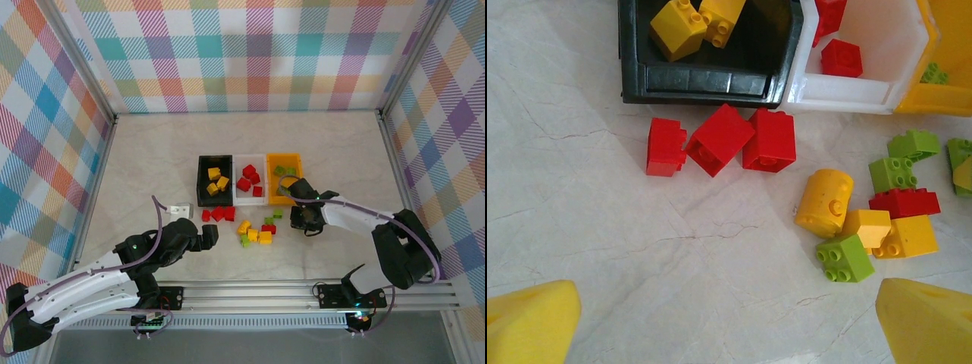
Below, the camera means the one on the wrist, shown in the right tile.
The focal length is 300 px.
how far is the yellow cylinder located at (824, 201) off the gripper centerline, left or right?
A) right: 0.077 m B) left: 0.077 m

A

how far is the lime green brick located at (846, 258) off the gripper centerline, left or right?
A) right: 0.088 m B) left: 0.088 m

A

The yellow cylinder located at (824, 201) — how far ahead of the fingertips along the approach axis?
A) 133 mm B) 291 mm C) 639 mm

A

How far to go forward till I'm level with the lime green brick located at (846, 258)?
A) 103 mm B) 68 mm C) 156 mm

A

